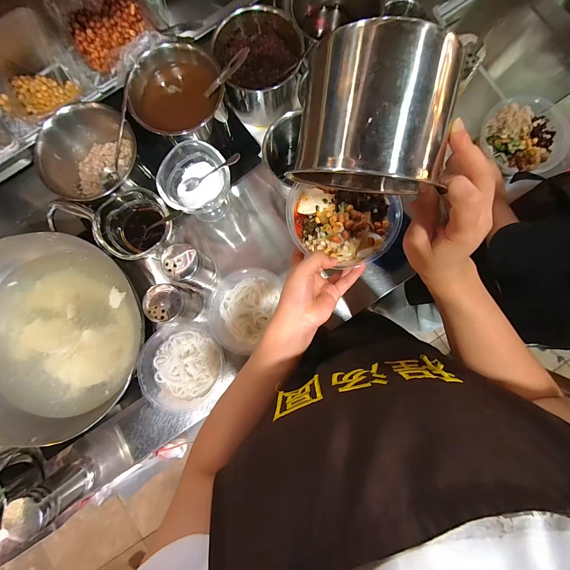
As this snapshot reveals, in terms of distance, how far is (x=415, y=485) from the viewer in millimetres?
169

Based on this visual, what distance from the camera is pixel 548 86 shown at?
0.698m

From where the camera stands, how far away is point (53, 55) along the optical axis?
514 millimetres

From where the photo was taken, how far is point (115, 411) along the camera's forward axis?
1.746 ft

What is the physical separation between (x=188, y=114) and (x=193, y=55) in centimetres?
8.9

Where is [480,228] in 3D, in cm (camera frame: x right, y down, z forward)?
(15.5, -4.4, 22.9)

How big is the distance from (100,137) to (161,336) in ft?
1.289

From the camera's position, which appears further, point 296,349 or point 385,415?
point 296,349

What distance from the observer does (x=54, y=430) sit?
1.682 ft

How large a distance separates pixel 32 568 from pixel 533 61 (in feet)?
8.366

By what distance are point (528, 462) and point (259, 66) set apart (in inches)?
27.41

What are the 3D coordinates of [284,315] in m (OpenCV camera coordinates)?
(-0.001, 0.035, 0.323)

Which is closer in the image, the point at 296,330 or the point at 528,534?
the point at 528,534

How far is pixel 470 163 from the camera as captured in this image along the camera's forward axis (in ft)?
0.718

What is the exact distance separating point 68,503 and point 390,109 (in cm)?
70.1

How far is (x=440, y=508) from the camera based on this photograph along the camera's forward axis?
15.6 centimetres

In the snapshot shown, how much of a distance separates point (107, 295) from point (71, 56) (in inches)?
16.06

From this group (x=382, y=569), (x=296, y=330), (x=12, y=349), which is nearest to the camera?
(x=382, y=569)

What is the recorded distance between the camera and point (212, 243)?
64.9cm

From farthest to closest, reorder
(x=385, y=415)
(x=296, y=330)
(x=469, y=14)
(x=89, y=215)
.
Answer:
(x=469, y=14) → (x=89, y=215) → (x=296, y=330) → (x=385, y=415)

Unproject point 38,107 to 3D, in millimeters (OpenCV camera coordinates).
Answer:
(-467, -337, 546)

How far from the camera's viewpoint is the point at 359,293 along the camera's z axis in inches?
21.71

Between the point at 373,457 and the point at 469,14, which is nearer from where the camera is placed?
the point at 373,457
